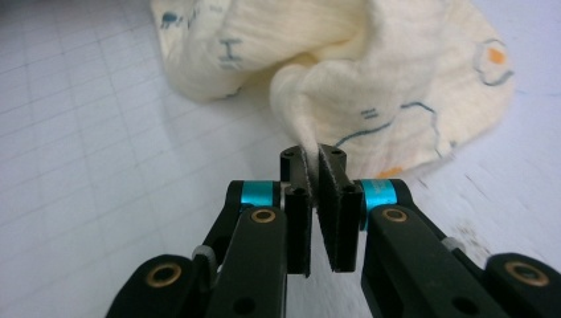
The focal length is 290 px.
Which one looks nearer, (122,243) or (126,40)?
(122,243)

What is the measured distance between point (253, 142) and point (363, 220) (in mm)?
87

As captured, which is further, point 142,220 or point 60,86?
point 60,86

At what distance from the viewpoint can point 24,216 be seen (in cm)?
13.7

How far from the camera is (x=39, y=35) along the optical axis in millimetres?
212

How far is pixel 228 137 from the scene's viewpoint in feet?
0.512

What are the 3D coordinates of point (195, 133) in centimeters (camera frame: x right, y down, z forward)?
(-4.7, -1.4, 15.8)

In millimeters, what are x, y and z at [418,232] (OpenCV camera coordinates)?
(30, 16, 62)

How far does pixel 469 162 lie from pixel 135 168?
169 mm

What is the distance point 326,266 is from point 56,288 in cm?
11.3

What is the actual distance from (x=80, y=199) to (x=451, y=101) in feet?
0.605

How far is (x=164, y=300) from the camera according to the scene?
4.9 cm

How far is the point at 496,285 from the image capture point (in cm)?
5.1

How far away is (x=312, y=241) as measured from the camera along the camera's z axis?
0.356 ft

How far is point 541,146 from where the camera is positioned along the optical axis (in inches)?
5.73

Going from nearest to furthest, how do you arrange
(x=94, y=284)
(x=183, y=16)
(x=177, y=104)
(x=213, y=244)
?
(x=213, y=244) < (x=94, y=284) < (x=177, y=104) < (x=183, y=16)

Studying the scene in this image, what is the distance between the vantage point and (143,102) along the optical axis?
172mm

